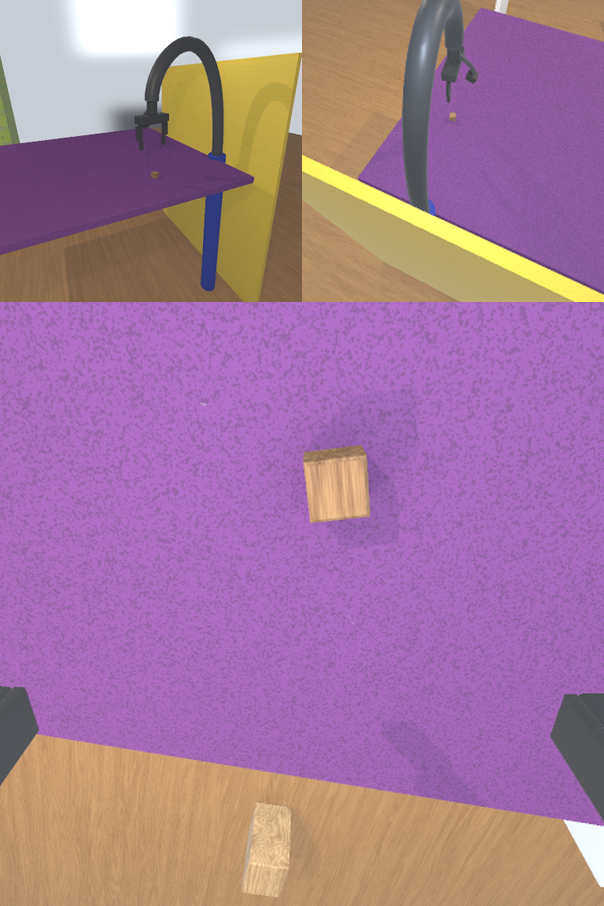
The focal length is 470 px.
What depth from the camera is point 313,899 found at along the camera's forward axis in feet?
6.111

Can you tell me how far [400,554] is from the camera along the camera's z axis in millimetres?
224

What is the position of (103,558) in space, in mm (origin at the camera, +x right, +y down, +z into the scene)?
(-95, -22, 226)

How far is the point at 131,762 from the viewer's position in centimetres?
152.2

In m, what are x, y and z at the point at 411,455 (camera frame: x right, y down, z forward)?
(0.047, -0.064, 0.202)

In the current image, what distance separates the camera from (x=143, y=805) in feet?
5.297

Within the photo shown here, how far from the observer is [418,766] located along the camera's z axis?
0.289m

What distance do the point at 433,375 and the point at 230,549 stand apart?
113 mm

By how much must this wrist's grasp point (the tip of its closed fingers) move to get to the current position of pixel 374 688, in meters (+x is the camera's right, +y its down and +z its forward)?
(0.041, 0.027, 0.176)

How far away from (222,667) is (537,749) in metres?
0.192

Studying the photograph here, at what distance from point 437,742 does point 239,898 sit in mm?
1944

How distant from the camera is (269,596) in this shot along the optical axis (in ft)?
0.772

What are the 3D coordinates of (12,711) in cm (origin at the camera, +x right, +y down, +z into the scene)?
(-4.9, 1.8, 7.9)

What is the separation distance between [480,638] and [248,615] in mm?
120

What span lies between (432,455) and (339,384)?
0.049 m

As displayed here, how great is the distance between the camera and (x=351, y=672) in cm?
25.6

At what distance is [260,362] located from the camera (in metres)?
0.186

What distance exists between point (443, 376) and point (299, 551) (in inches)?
3.71

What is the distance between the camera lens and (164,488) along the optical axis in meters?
0.210
